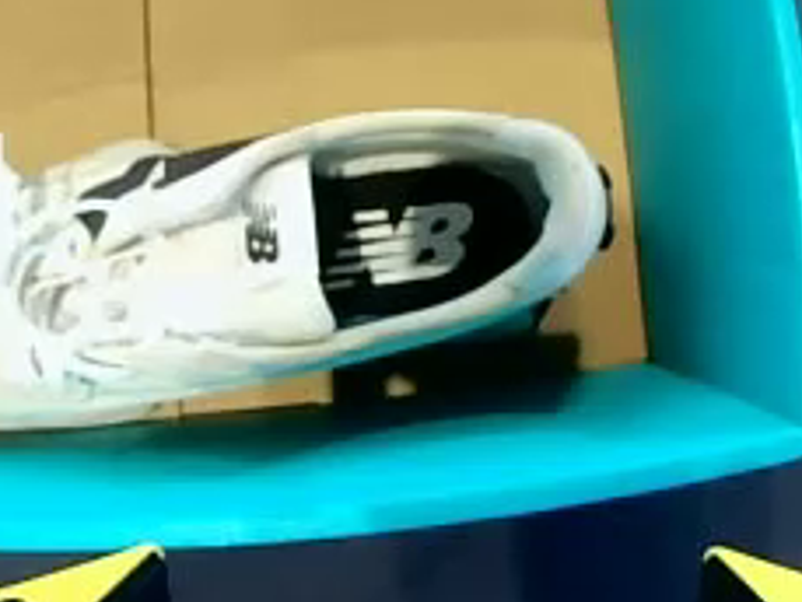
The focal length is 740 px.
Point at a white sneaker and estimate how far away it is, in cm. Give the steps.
Position in the image: (103, 288)
Edges: (231, 143), (258, 380)
Size in pixels = sqrt((258 - 231)^2 + (380 - 143)^2) = 239 px
Actual size: about 7.1 cm
Depth = focal length * actual size / size in pixels = 740 * 7.1 / 239 = 22.0 cm
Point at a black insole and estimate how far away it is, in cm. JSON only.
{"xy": [415, 239], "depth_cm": 26.7}
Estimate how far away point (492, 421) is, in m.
0.25
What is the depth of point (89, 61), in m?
0.30
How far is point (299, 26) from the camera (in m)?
0.31
